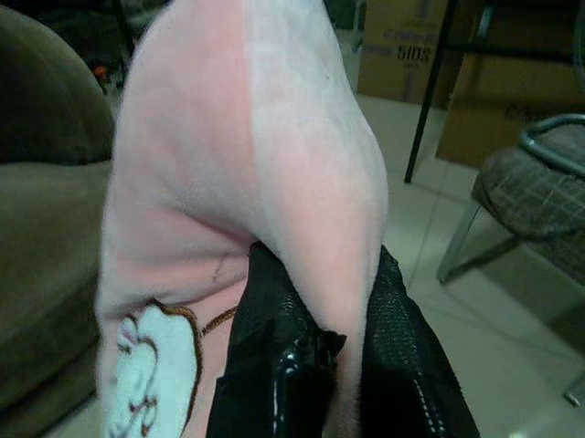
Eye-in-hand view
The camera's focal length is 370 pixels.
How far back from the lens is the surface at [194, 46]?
Depth: 8.8 cm.
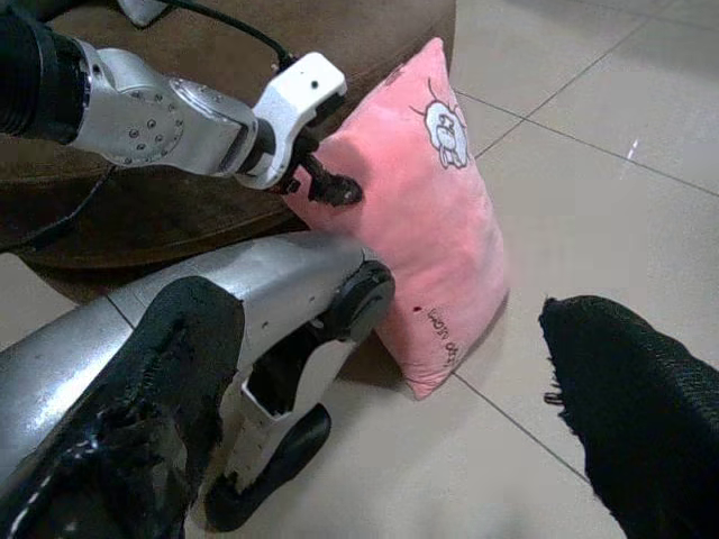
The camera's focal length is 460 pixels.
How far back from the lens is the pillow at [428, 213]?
Depth: 47.2 cm.
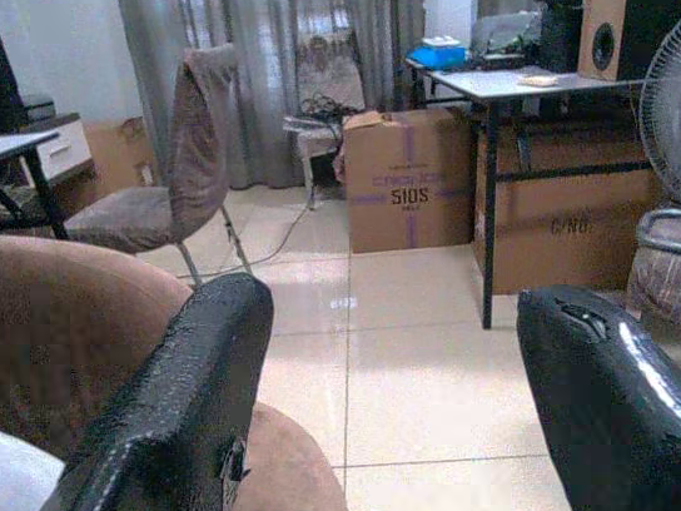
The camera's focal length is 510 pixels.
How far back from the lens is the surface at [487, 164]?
Depth: 130.7 cm.
